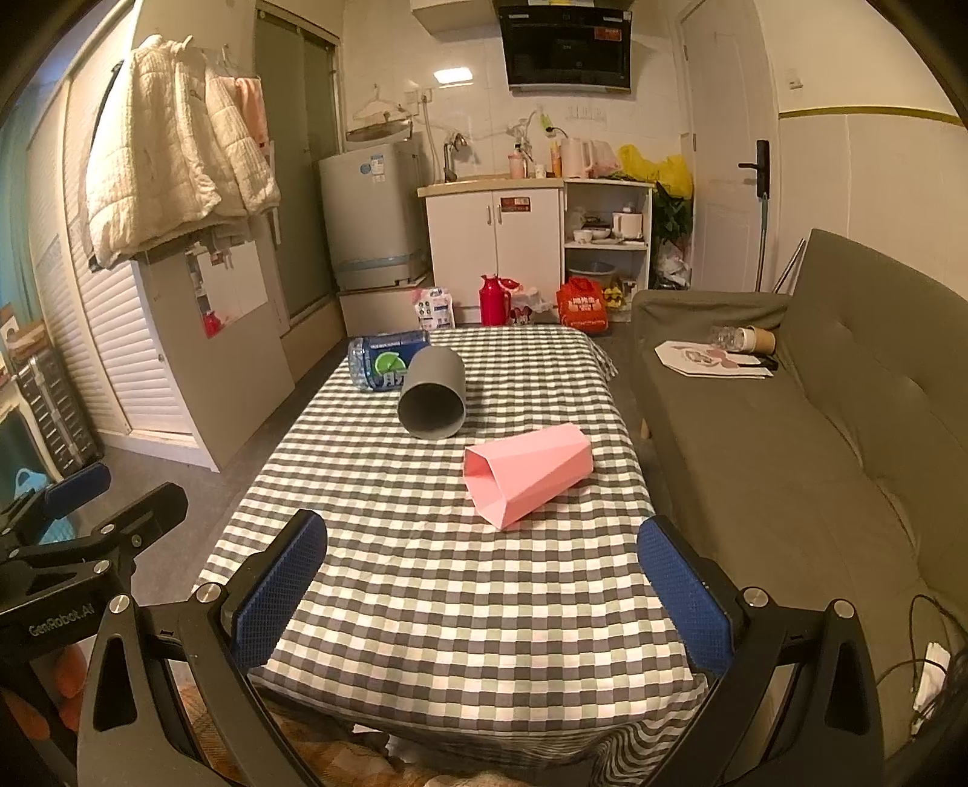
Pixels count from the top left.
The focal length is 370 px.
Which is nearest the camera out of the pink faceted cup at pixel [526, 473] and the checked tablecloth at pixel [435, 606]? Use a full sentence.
Between the checked tablecloth at pixel [435, 606] and the pink faceted cup at pixel [526, 473], the nearer to the camera turns out to be the checked tablecloth.

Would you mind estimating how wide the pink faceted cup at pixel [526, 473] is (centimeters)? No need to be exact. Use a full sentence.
Edge to edge, the pink faceted cup at pixel [526, 473] spans 6 cm.

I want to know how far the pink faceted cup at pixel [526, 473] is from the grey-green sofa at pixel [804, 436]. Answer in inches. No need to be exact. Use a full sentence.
The straight-line distance between the pink faceted cup at pixel [526, 473] and the grey-green sofa at pixel [804, 436] is 31 in.

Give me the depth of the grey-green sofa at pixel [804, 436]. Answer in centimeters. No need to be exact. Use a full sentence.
The grey-green sofa at pixel [804, 436] sits 61 cm from the camera.

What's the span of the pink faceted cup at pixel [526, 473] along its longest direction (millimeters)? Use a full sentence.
Taking its longest dimension, the pink faceted cup at pixel [526, 473] measures about 110 mm.

